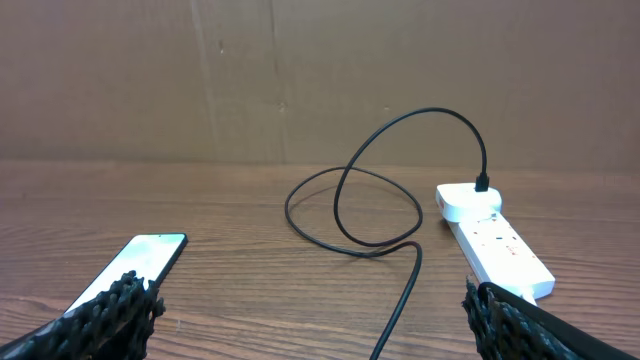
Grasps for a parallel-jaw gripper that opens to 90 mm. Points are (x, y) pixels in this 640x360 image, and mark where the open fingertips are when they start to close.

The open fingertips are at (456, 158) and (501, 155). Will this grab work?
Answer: Yes

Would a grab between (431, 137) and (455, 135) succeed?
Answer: No

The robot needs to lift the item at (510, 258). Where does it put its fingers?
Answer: [[466, 158], [493, 155]]

